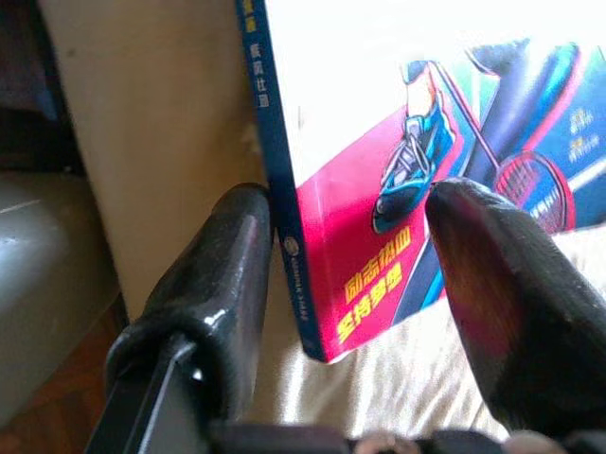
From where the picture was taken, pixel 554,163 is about 6 in away.
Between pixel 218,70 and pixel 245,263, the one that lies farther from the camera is pixel 218,70.
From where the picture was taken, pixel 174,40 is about 3 in away.
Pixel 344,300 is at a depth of 4 in.
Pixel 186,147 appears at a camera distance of 4 in.
